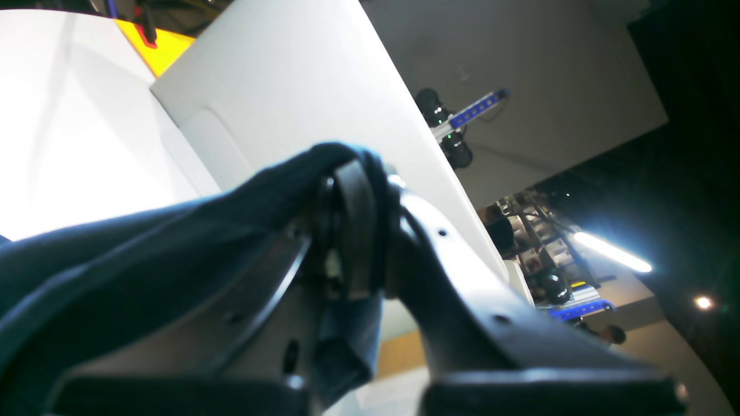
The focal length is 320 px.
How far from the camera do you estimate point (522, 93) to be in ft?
6.858

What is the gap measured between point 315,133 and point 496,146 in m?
1.950

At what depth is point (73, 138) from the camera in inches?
19.32

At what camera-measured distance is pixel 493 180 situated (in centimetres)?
236.2

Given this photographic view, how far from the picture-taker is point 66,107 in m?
0.500

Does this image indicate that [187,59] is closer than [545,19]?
Yes

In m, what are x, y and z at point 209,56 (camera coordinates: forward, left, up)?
(0.599, 0.299, 0.282)

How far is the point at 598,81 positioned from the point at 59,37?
2.454 m

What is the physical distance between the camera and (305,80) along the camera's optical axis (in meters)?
0.572

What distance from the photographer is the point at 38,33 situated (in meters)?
0.510

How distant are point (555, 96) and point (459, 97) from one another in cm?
59.9

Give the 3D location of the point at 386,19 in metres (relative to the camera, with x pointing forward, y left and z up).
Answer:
(2.092, -0.105, 1.231)

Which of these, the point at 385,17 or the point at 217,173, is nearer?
the point at 217,173

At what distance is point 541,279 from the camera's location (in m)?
1.359

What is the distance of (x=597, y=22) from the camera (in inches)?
72.72

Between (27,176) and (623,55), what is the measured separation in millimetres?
2592

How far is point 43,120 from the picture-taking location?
0.465 meters

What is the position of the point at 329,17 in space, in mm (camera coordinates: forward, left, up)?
(525, 67, 311)

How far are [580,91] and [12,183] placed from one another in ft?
8.214

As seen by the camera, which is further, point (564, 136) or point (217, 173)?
point (564, 136)

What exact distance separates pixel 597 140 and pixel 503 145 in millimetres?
583
